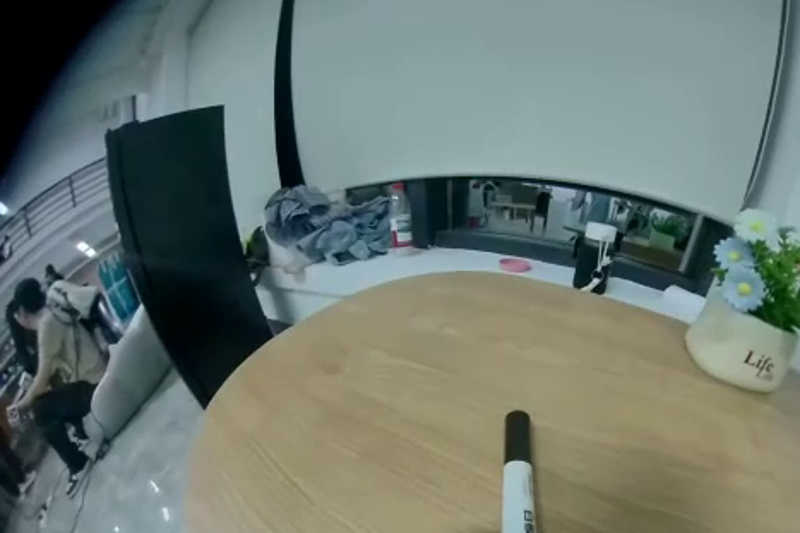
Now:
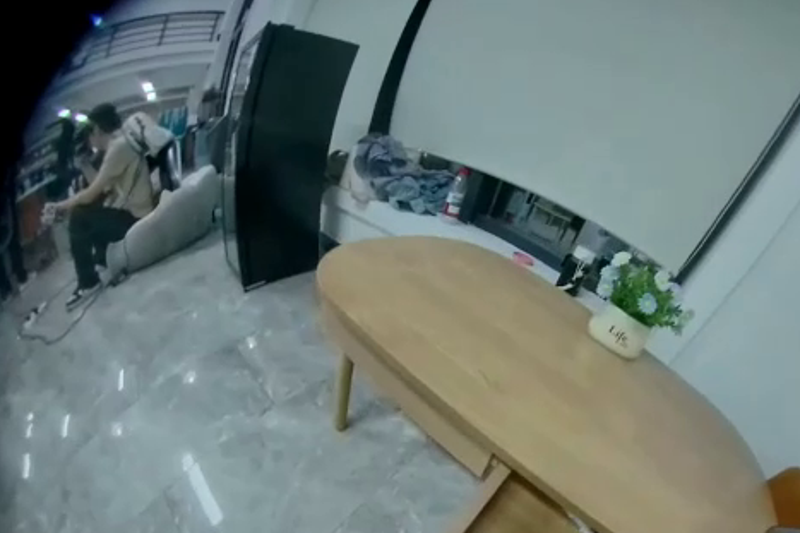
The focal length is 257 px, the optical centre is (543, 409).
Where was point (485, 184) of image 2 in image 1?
[431, 191]
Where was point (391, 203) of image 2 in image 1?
[329, 260]
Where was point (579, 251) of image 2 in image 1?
[594, 229]
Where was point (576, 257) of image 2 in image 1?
[592, 239]
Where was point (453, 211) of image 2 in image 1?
[404, 239]
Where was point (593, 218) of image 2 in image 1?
[587, 179]
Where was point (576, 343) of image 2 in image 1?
[711, 413]
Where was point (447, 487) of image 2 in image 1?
out of view
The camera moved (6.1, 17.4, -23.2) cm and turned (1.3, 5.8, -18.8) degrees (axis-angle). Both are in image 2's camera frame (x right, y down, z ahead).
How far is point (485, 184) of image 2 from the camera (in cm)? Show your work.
Same point in image 1: (431, 191)
Lens distortion: too large to triangulate
Estimated depth ≈ 86.5 cm
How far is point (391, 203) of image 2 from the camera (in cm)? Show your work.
Same point in image 1: (329, 260)
Lens distortion: too large to triangulate
Estimated depth ≈ 80.4 cm
